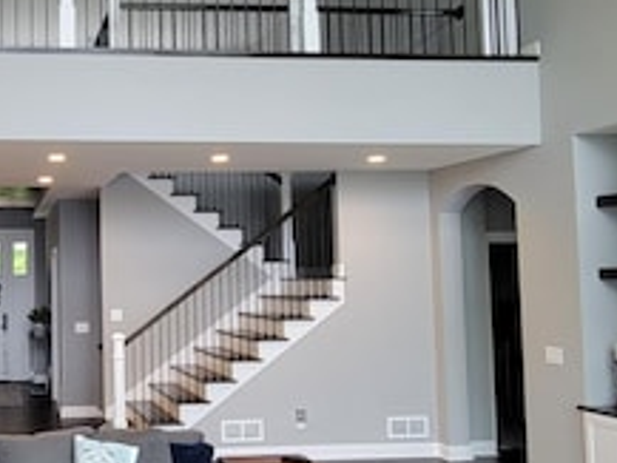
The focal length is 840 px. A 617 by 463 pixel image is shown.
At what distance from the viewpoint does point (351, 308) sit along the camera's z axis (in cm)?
787

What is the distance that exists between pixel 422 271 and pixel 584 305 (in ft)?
6.65

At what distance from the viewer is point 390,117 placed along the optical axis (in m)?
6.35

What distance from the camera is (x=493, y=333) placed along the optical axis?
26.9 feet

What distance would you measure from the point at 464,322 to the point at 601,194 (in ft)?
6.77

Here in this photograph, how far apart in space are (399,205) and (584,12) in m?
2.43

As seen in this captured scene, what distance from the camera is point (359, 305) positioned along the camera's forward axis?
7898 millimetres

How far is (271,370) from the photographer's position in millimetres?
7637

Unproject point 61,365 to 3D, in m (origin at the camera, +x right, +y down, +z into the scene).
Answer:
(-2.90, 1.58, 9.50)

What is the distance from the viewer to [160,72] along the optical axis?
18.7 ft

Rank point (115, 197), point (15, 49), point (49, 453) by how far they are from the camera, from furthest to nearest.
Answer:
point (115, 197), point (15, 49), point (49, 453)

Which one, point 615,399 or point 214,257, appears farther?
point 214,257

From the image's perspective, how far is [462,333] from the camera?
8015 millimetres

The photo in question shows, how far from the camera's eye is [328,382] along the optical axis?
7773mm

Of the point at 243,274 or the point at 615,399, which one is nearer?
the point at 615,399

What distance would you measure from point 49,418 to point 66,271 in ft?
5.74

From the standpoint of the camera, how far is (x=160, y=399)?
8074 millimetres

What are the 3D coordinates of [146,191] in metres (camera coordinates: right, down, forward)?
(-1.69, -0.41, 8.58)

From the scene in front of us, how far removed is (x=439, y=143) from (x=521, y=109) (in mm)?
654

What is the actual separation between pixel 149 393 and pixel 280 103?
367 centimetres

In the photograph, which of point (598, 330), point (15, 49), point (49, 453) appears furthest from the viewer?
point (598, 330)

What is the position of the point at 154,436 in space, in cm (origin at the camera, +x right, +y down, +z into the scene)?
(-81, 108, 435)

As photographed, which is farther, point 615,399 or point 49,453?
point 615,399
